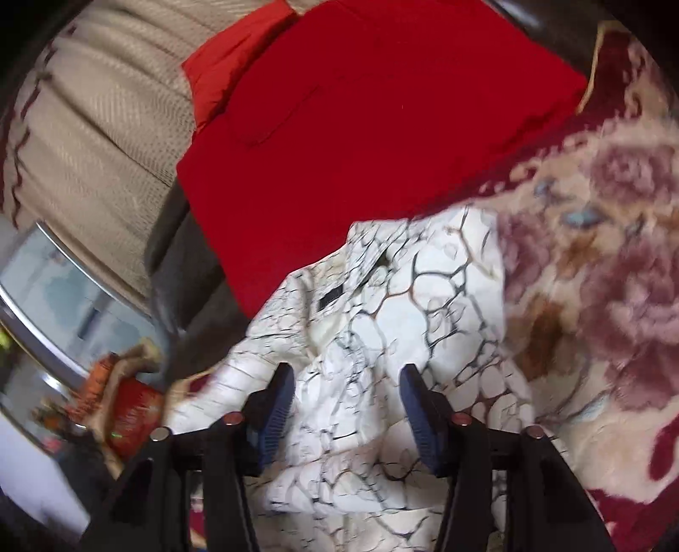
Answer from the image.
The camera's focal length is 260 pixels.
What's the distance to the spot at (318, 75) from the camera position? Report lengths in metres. 0.363 m.
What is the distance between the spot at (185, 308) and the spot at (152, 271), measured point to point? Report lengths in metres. 0.230 m.
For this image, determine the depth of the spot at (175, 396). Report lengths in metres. 0.721 m.
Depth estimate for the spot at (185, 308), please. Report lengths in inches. 29.9 in.
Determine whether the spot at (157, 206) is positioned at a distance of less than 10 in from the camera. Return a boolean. False
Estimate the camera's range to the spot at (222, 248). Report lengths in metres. 0.547 m.
